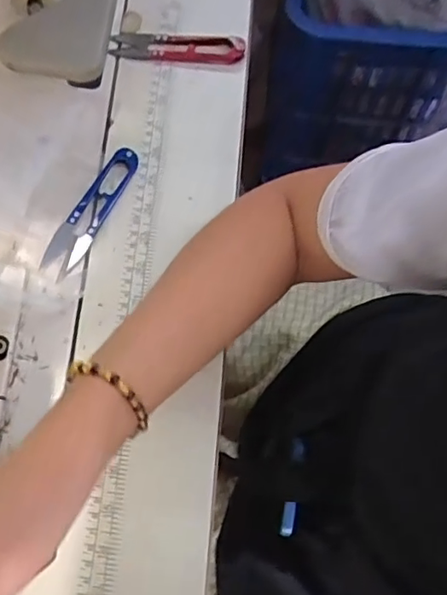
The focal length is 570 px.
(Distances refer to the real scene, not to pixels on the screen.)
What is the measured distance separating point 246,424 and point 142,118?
0.32 m

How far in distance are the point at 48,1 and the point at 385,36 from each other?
38.9 cm

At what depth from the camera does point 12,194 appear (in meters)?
0.42

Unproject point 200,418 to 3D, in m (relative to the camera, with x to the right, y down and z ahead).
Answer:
(-0.015, 0.081, 0.379)

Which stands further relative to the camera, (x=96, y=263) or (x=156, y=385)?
(x=96, y=263)

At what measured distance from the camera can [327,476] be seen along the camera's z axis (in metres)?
0.43

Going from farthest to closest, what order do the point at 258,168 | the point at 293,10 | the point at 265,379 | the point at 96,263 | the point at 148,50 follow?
1. the point at 258,168
2. the point at 293,10
3. the point at 265,379
4. the point at 148,50
5. the point at 96,263

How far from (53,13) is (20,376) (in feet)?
0.84

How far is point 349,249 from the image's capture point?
325mm

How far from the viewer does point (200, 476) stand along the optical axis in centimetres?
37.8

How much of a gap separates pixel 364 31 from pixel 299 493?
49.7cm

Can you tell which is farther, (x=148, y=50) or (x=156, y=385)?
(x=148, y=50)

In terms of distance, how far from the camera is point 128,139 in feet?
1.52

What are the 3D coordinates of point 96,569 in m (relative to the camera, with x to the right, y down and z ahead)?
(-0.083, 0.177, 0.361)

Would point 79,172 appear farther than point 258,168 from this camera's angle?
No

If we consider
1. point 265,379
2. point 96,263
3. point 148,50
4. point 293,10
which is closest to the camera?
point 96,263

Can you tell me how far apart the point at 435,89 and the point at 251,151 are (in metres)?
0.24

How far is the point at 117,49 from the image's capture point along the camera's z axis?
50.2 cm

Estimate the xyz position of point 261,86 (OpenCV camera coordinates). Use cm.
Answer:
(4.4, -24.9, 69.6)

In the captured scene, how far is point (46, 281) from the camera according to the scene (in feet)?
1.40

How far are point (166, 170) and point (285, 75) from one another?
0.955ft

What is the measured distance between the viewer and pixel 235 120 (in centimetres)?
48.6

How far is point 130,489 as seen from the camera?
37.4cm
